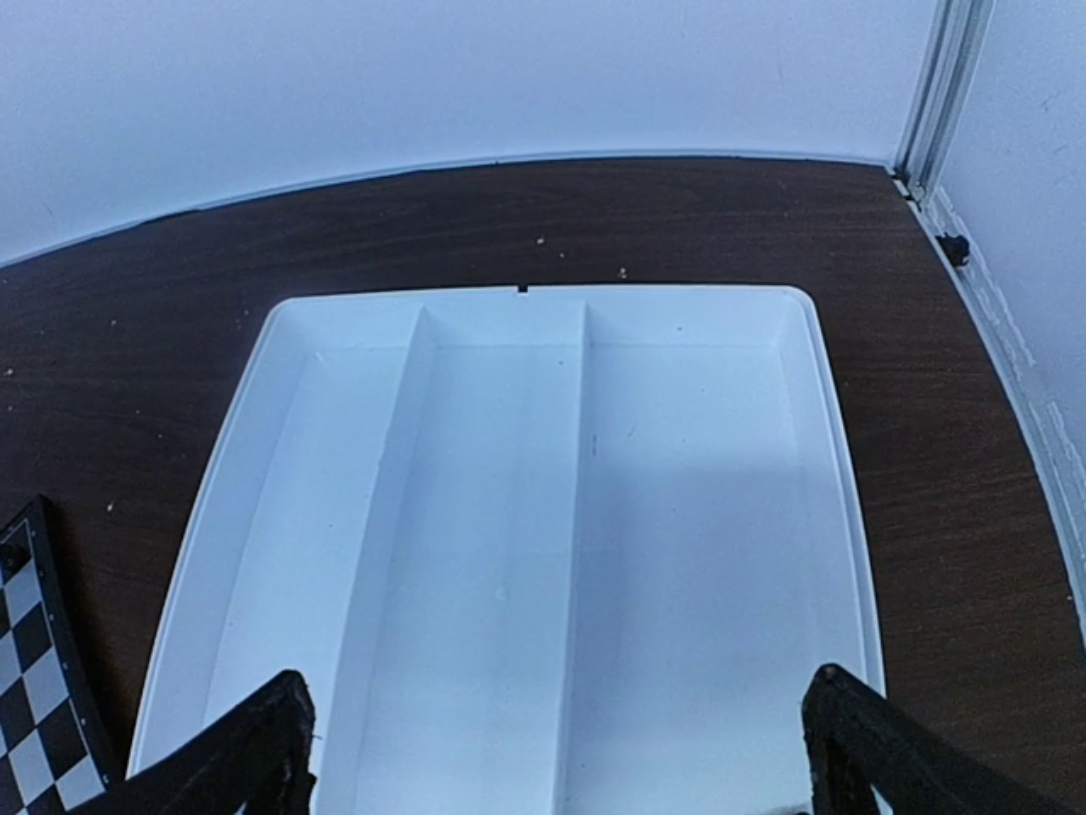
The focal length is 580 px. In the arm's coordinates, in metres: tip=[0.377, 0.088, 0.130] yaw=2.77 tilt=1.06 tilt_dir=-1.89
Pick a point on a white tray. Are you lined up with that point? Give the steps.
White tray: pixel (545, 530)
Going straight down, the gripper lands at: (593, 743)
Error right in the picture: about -0.017 m
Error up in the picture: about 0.088 m
Picture right, in the arm's axes = (cos(yaw), sin(yaw)) = (cos(2.77), sin(2.77)) = (-0.932, 0.363)
Picture up, in the arm's axes = (-sin(yaw), cos(yaw)) = (-0.363, -0.932)
Move = error right * picture right + error up * picture up = -0.017 * (-0.932, 0.363) + 0.088 * (-0.363, -0.932) = (-0.016, -0.088) m
Target = tip + move = (0.377, 0.088) + (-0.016, -0.088) = (0.361, 0.000) m
Length of the move = sqrt((-0.016)^2 + (-0.088)^2) = 0.089 m
Lined up (within 0.02 m)? 0.089 >= 0.02, so no
